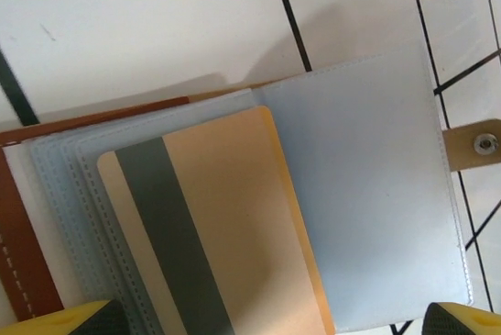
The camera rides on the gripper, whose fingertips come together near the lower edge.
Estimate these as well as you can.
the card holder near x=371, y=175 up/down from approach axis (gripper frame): 0.02 m up.
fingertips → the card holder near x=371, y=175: 0.06 m.
